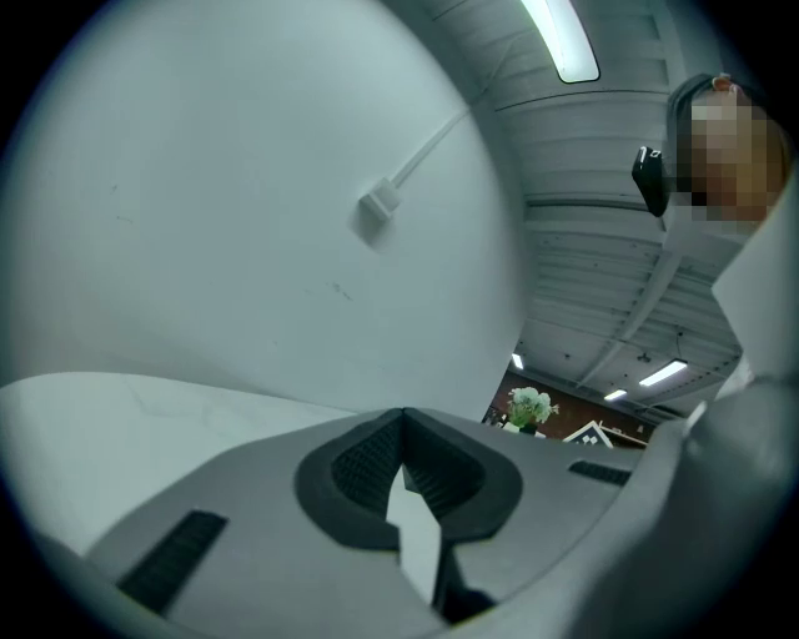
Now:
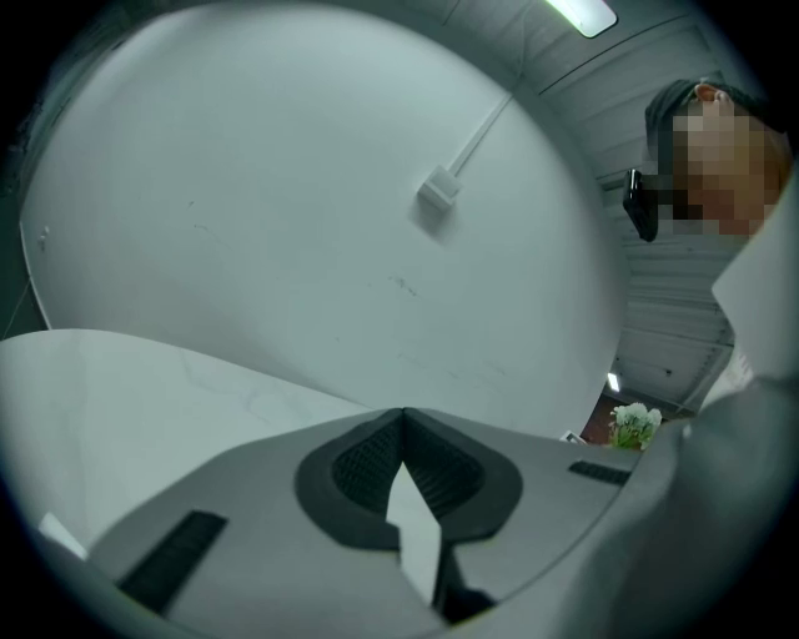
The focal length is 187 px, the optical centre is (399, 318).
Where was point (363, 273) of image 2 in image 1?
[302, 280]
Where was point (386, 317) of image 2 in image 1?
[323, 321]
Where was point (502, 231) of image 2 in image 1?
[431, 241]
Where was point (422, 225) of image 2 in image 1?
[360, 233]
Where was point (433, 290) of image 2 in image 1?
[366, 294]
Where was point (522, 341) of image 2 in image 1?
[440, 334]
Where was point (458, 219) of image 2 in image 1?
[395, 228]
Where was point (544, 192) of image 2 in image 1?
[474, 207]
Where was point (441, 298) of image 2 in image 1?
[373, 302]
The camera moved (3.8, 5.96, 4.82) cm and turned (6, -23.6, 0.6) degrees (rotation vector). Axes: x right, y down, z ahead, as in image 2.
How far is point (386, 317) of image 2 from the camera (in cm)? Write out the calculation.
Same point in image 1: (323, 321)
Lens distortion: small
Corrected for the turn = (323, 321) rotated by (-6, 23.6, -0.6) degrees = (404, 340)
Disparity in y = 340 - 317 = 23 px
Pixels from centre = 340 - 318 = 22 px
Depth = (focal length × move down - pixels from centre × move ahead) / disparity = (187 × 5.96 - 22 × 4.82) / 23 = (1114.52 - 106.04) / 23 = 1008.48 / 23 = 43.8 cm
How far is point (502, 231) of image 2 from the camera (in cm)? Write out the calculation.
Same point in image 1: (431, 241)
Lens distortion: too large to triangulate
Depth by eye ≈ 50.8 cm
